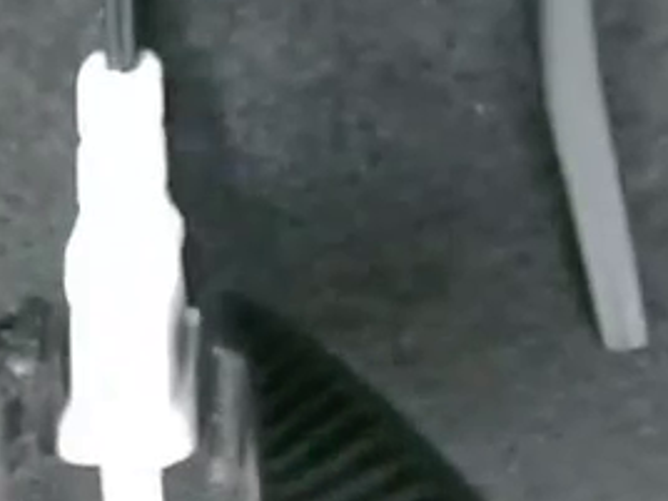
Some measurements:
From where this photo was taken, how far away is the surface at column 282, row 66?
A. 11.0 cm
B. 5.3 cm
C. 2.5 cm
A
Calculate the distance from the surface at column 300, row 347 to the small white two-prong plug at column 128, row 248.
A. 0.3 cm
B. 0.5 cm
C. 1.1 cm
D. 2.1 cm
D
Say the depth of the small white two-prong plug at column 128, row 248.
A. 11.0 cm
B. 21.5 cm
A
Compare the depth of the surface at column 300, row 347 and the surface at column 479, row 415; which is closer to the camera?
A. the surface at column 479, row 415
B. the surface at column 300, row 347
B
